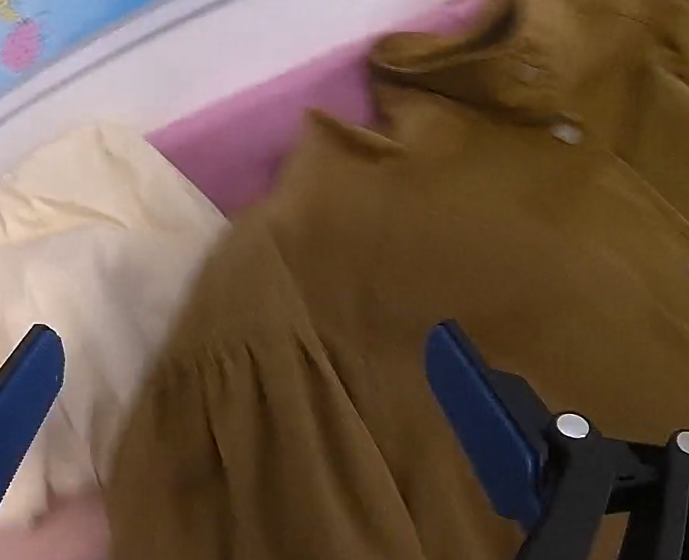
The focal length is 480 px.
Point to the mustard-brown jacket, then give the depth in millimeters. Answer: [514, 302], 200 millimetres
